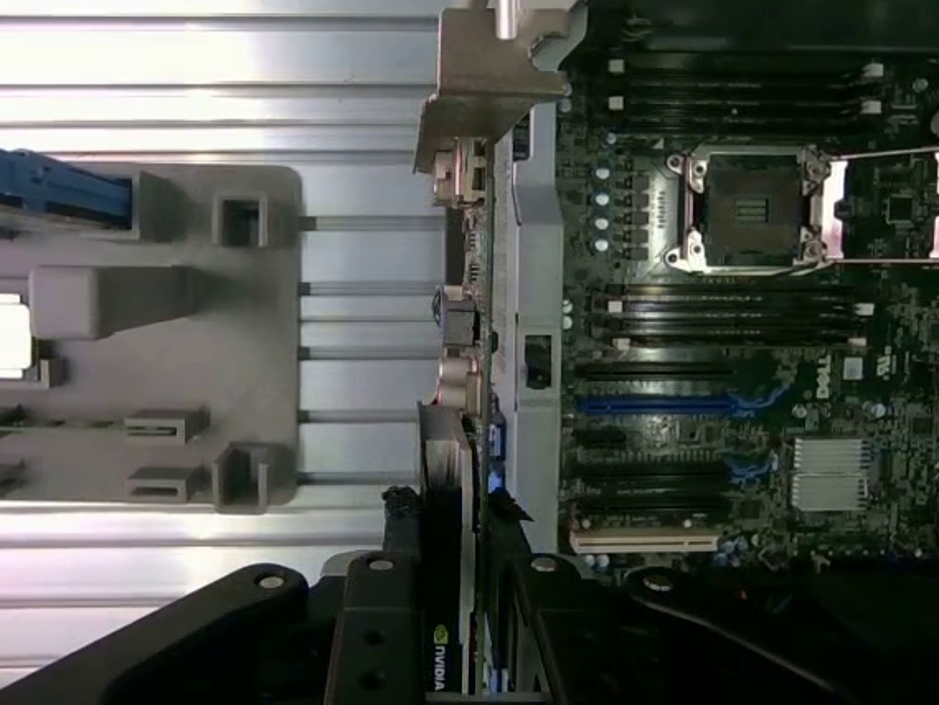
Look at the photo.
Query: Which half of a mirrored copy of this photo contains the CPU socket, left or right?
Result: left
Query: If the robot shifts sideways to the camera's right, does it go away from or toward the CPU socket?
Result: toward
